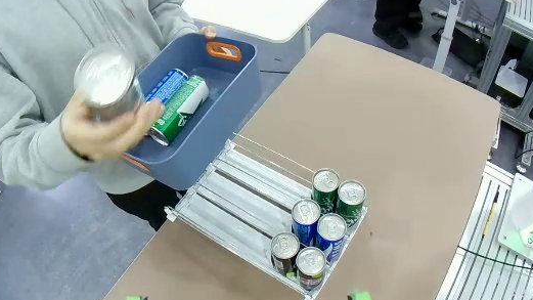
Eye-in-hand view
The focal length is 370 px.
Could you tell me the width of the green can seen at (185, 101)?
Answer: Edge to edge, the green can seen at (185, 101) spans 48 millimetres.
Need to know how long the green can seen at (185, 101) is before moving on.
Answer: In real life, the green can seen at (185, 101) is about 140 millimetres long.
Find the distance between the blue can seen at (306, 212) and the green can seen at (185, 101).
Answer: A string stretched from the blue can seen at (306, 212) to the green can seen at (185, 101) would measure 288 millimetres.
